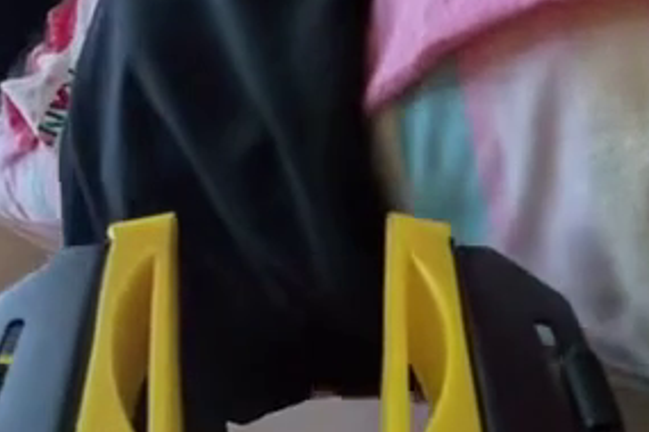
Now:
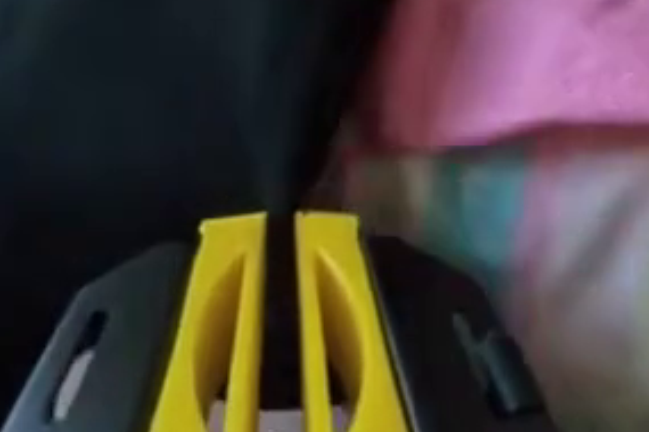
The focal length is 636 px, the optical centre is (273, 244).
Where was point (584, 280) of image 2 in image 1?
[540, 196]
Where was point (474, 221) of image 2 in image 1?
[429, 169]
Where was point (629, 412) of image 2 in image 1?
[637, 332]
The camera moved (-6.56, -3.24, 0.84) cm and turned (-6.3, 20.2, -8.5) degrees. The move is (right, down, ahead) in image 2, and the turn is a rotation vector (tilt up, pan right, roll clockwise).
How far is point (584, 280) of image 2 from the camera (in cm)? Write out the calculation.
Match in image 1: (540, 196)
Lens distortion: too large to triangulate
Depth by eye ≈ 14.9 cm
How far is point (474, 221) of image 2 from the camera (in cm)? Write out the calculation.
Match in image 1: (429, 169)
Lens distortion: small
Corrected for the turn = (429, 169) rotated by (6.3, -20.2, 8.5) degrees = (217, 107)
Parallax in x = 217 - 474 = -257 px
Pixels from centre = 217 - 273 = -56 px
Depth = (focal length * move right - pixels from centre * move ahead) / parallax = (636 * (-6.56) - (-56) * 0.84) / (-257) = (-4172.16 - (-47.04)) / (-257) = -4125.12 / (-257) = 16.1 cm
